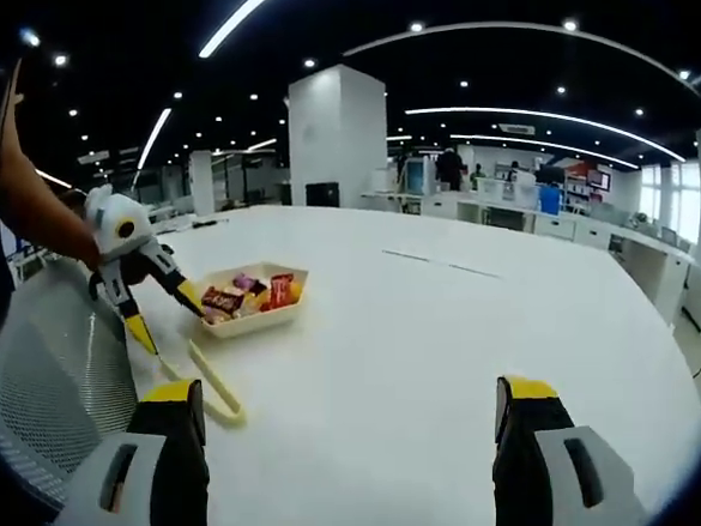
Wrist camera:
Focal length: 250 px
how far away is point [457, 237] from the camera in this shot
77.1 cm
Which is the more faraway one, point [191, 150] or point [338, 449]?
Point [191, 150]
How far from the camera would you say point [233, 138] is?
530.0 cm
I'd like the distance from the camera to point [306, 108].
296.4 cm
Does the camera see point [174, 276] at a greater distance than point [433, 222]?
No
